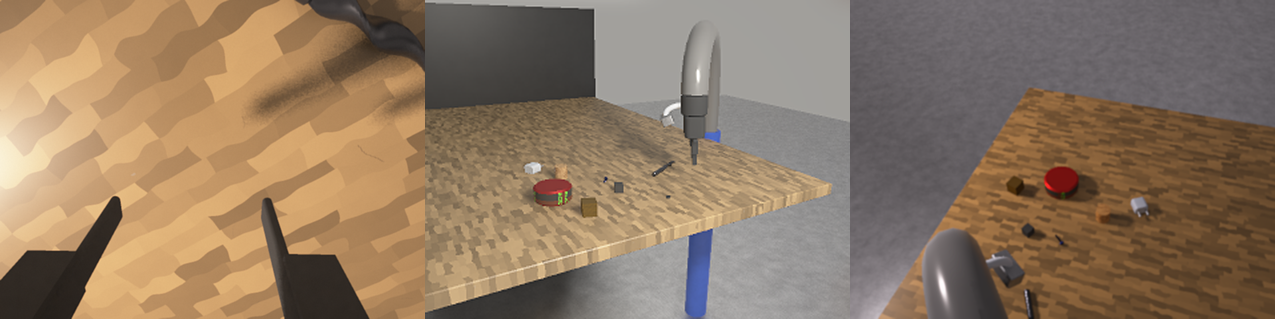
how far away is the surface at (x=269, y=72) from the surface at (x=383, y=257)
Report lengths in m. Return JSON.
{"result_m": 0.135}
how far away is the surface at (x=229, y=190) from the surface at (x=295, y=17)
Report lengths in m. Return JSON.
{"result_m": 0.090}
how far away is the surface at (x=199, y=1) from the surface at (x=409, y=229)
Report lengths in m. Return JSON.
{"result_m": 0.168}
From the camera's viewpoint, is the surface at (x=409, y=229) closer in than the surface at (x=304, y=58)? Return JSON.
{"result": false}
Distance of the surface at (x=295, y=17) from the lens? Report lengths in m. Return JSON.
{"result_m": 0.124}
The surface at (x=269, y=72) vs the surface at (x=383, y=257), which is nearer the lens? Return JSON.
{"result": "surface at (x=269, y=72)"}
From the camera's viewpoint, is the surface at (x=229, y=190) closer in than the surface at (x=199, y=1)? Return JSON.
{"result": false}
